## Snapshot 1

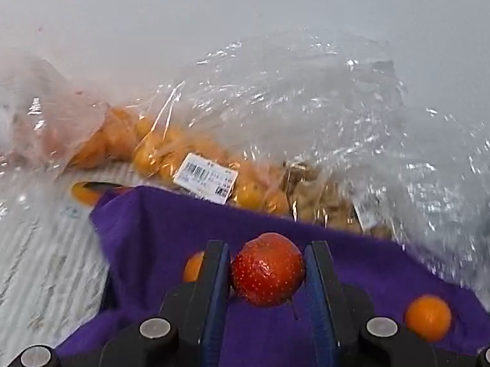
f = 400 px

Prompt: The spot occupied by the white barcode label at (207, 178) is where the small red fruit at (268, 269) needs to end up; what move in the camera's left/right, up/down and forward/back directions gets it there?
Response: left by 59 millimeters, up by 7 millimeters, forward by 283 millimeters

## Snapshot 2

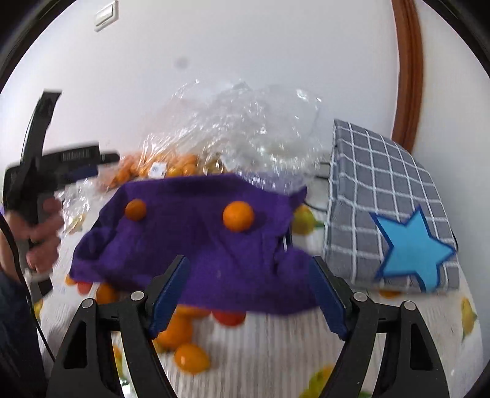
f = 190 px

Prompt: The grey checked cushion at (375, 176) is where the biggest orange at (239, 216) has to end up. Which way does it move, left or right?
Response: right

